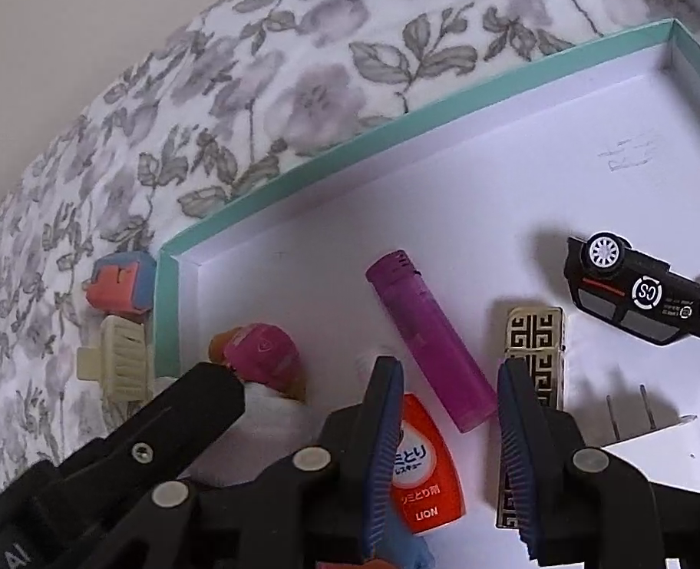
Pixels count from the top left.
Which is farther from the spot the photo was taken from, the surface at (203, 516) or the surface at (382, 348)?
Answer: the surface at (382, 348)
Checking: how far is the surface at (585, 382) from my camera right now, in inches?
Answer: 6.1 in
How far into the scene is the surface at (483, 441), counting from the camera, in inches?
Answer: 6.7 in
distance the surface at (485, 107) and the surface at (585, 382)
Give it in inches.
Answer: 4.9 in
What's the range from the camera to the surface at (515, 377), in inches?
Answer: 4.1 in
